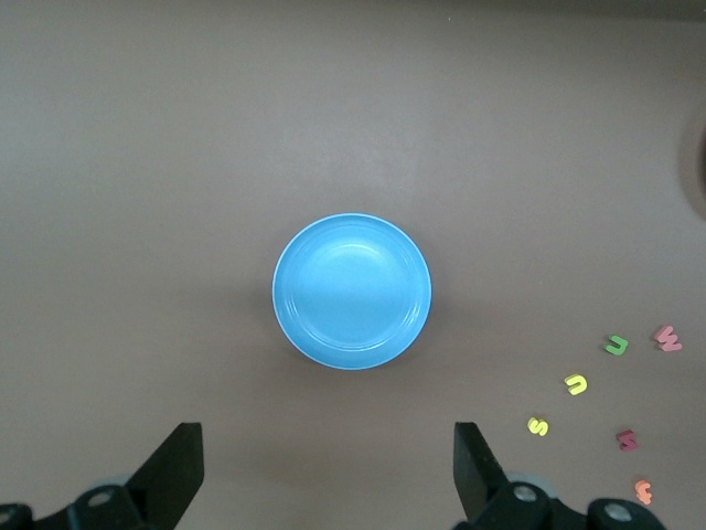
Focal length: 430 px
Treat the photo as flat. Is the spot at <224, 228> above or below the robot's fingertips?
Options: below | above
above
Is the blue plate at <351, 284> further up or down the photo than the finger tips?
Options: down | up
up
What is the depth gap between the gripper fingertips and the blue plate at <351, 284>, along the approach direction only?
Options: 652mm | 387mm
387mm
